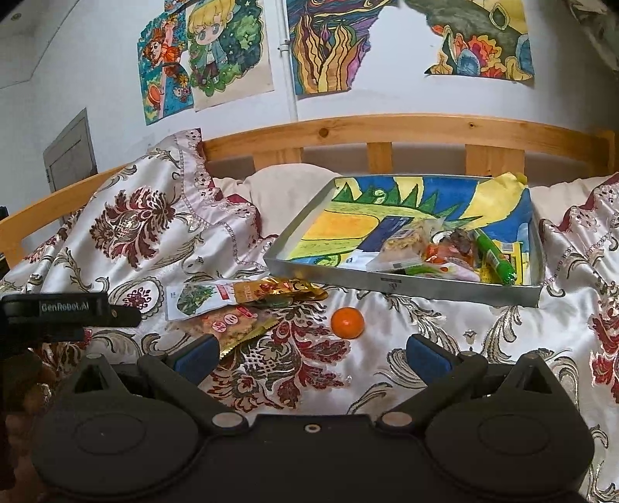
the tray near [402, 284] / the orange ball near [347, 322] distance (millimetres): 75
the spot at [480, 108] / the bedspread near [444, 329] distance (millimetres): 465
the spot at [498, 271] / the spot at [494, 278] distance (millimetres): 25
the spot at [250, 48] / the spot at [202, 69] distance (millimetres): 163
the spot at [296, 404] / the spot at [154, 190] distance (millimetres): 453
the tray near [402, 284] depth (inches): 11.9
